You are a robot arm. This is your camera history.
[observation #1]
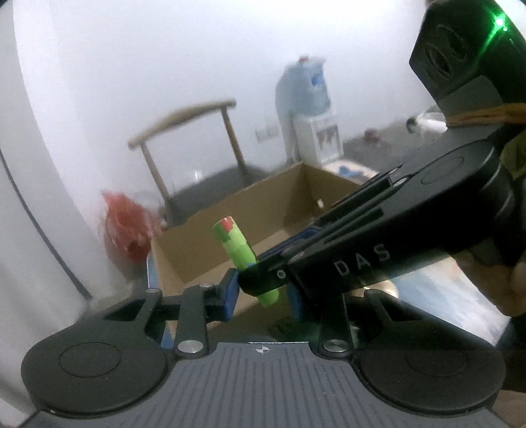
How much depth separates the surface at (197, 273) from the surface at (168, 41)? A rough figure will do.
74 centimeters
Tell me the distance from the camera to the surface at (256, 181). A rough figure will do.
84 centimeters
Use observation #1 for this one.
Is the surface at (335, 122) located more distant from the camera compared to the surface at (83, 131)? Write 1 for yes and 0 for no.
1
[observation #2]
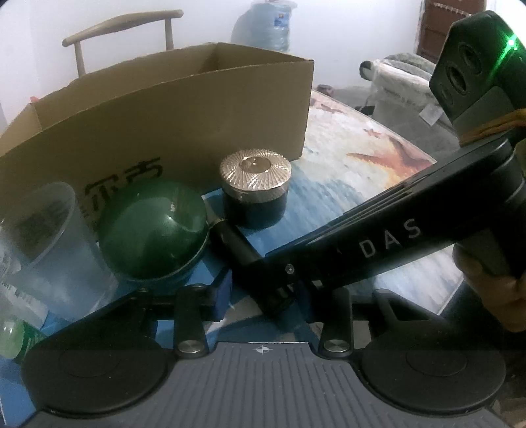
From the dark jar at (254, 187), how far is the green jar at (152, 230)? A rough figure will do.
8 centimeters
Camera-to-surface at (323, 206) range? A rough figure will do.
24 centimeters
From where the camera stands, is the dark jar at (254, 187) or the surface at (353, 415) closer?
the surface at (353, 415)
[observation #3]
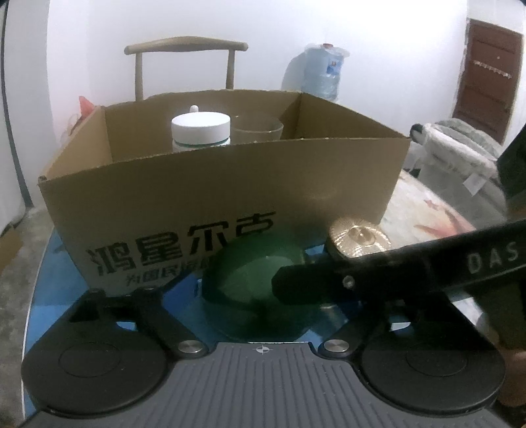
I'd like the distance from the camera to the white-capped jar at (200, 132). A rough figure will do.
19 centimeters
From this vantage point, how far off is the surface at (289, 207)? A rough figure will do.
21 centimeters
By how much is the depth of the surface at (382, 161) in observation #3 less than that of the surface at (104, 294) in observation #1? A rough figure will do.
95 centimeters
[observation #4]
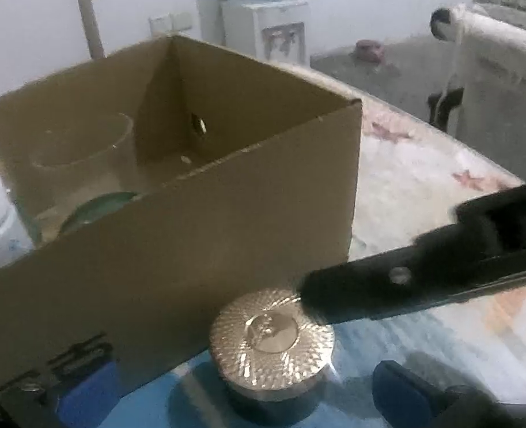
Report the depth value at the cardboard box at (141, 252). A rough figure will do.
18 centimeters
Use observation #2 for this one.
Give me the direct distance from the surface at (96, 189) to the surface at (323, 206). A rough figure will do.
21 centimeters
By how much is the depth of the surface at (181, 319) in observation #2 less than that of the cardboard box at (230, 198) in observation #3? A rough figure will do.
10 centimeters
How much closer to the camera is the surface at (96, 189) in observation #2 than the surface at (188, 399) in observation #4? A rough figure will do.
5 centimeters
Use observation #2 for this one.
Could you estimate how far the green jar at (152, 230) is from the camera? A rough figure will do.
14 centimeters
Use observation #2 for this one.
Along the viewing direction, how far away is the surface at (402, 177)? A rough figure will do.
28 centimeters
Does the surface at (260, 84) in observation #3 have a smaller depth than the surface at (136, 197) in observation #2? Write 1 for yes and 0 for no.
0
